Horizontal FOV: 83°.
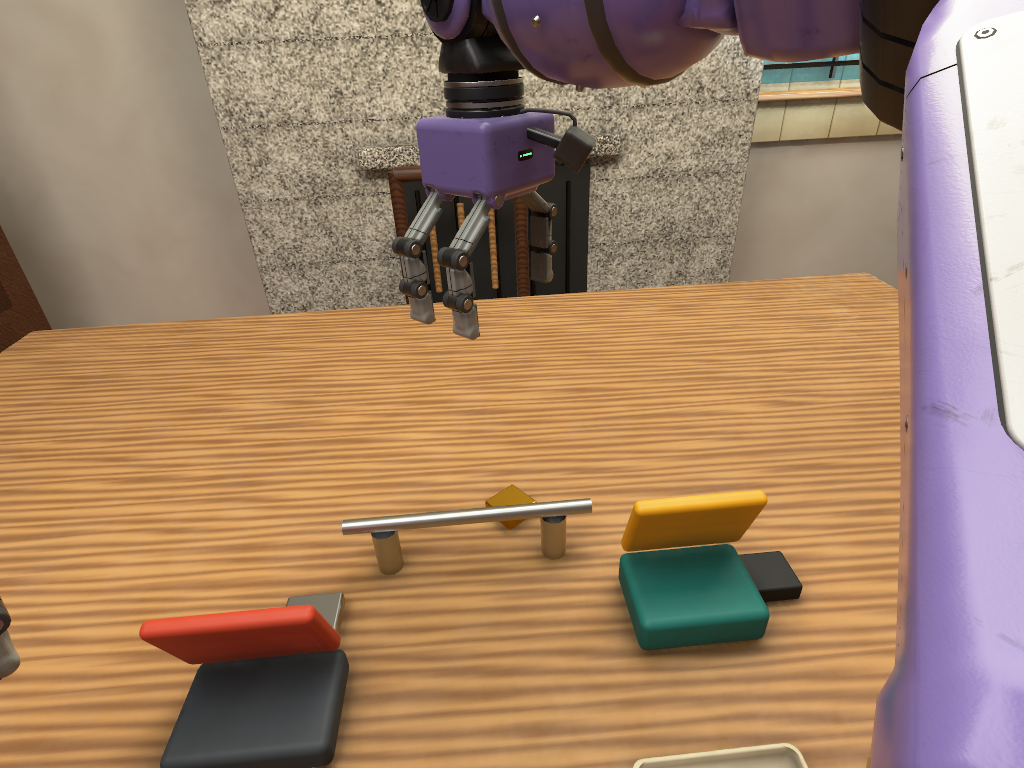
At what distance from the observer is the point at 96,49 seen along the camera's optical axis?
2090 millimetres

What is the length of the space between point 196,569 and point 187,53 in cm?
221.7

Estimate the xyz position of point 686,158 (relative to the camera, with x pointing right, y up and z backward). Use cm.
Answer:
(58.3, 75.3, -192.3)

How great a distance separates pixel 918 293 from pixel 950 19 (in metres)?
0.090

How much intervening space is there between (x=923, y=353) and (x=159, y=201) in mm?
2829

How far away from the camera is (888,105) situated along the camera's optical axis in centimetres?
22.0

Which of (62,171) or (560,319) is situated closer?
(560,319)

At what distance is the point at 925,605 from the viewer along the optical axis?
0.277 feet

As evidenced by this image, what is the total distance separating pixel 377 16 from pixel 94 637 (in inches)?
66.70

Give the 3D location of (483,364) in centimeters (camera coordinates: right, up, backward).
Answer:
(-5.0, 3.4, -101.9)

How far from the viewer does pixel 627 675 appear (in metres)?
0.514

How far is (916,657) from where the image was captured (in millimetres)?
84

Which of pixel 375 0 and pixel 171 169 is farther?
pixel 171 169

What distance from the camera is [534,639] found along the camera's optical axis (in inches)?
21.59

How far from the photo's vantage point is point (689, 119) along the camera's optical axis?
186.2 centimetres

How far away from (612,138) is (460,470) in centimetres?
143.8

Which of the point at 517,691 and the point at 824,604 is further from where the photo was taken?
the point at 824,604

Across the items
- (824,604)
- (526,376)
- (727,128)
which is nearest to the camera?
(824,604)

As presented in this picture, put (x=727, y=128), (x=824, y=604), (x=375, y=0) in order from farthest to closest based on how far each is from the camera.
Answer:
(x=727, y=128) → (x=375, y=0) → (x=824, y=604)

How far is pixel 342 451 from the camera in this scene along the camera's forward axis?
81.6cm

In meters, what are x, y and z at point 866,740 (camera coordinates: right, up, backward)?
(0.283, -0.284, -0.459)

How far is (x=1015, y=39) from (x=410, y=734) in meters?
0.544

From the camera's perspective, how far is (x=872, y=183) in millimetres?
2579
